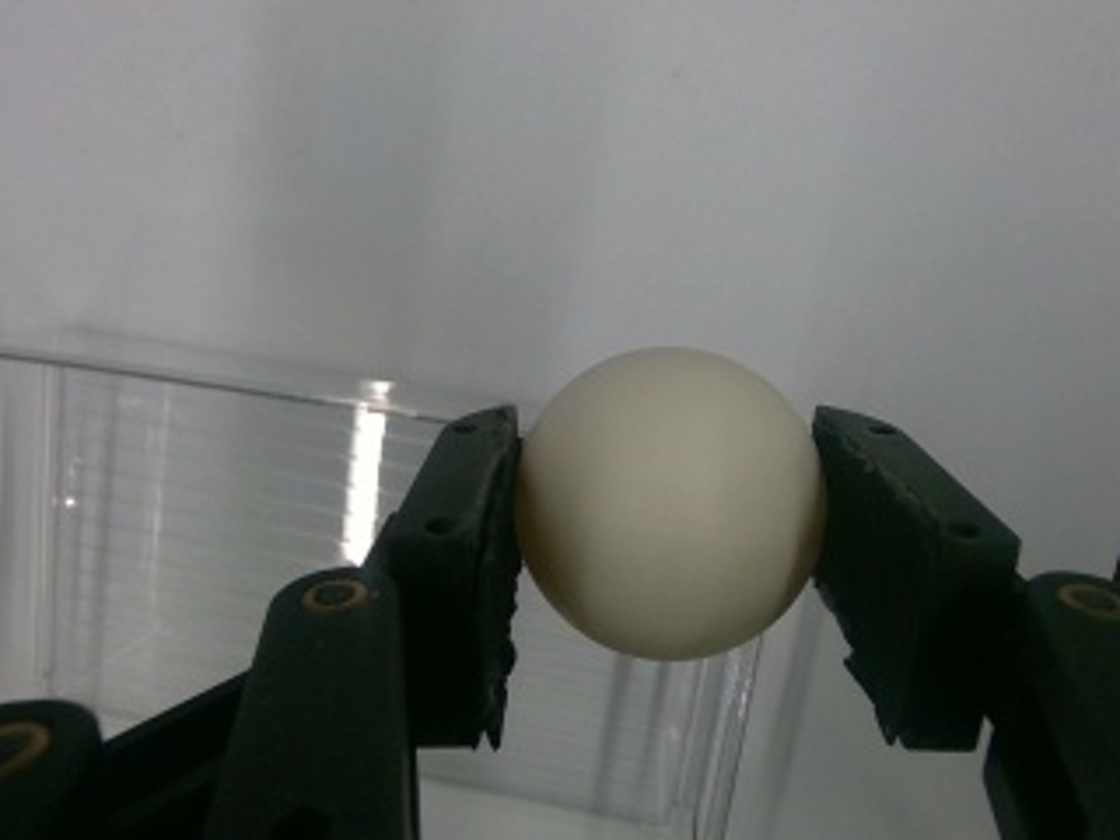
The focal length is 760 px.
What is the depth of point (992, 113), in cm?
23.8
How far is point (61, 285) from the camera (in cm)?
27.7
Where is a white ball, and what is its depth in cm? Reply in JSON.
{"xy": [666, 484], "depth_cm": 7.7}
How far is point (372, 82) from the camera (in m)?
0.255
